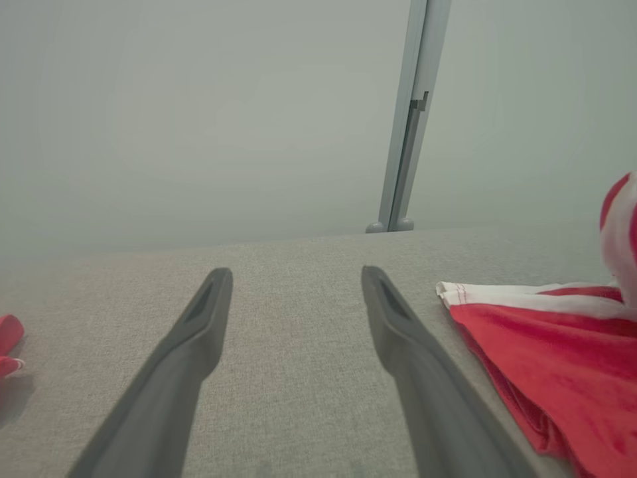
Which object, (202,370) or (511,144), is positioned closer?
(202,370)

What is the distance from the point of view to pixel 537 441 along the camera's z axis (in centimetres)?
17.7

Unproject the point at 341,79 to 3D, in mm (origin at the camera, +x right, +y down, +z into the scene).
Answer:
(39, -276, 575)

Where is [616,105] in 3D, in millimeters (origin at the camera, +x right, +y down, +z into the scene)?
(645, -289, 717)

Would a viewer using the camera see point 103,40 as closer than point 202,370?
No

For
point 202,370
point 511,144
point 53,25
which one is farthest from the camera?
point 511,144

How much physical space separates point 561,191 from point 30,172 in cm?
110.4

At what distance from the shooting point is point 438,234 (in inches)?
16.71

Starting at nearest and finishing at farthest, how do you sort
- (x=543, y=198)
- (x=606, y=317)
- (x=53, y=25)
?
1. (x=606, y=317)
2. (x=53, y=25)
3. (x=543, y=198)

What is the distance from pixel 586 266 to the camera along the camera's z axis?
1.175 feet

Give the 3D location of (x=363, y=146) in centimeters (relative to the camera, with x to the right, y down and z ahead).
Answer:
(8.7, -17.9, 64.4)

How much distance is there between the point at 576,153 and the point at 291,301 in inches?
31.98

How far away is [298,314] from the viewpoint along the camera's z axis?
0.266 meters

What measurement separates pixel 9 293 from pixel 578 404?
46.2cm

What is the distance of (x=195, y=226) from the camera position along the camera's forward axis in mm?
631

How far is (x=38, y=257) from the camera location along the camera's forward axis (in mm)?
575

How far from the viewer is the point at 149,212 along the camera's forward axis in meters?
0.595

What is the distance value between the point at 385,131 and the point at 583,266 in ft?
1.318

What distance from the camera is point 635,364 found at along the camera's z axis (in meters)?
0.211

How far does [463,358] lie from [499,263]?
6.55 inches

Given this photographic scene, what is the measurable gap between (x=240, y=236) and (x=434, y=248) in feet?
1.335

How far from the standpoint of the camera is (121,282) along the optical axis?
306 mm

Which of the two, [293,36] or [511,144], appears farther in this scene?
[511,144]
